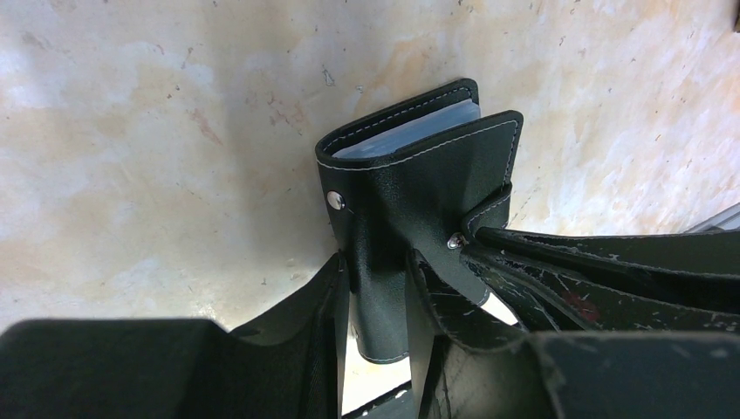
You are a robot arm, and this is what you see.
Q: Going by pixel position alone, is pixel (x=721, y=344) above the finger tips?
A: No.
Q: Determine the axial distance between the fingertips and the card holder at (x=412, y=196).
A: Around 0.6 cm.
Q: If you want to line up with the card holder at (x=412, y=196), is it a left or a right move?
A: Right.
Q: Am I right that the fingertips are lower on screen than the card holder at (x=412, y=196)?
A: Yes.
